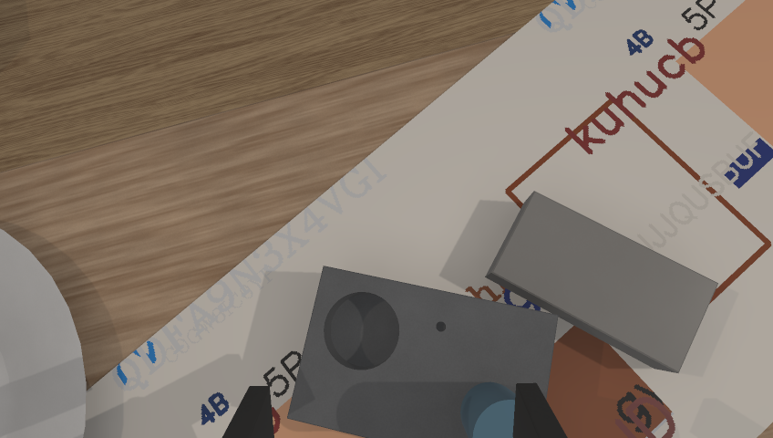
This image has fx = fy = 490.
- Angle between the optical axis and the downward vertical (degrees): 13
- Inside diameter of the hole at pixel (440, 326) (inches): 0.2
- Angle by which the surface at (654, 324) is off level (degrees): 0
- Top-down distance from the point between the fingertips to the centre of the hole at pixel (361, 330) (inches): 1.3
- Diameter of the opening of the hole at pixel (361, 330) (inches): 1.5
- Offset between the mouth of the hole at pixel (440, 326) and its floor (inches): 0.2
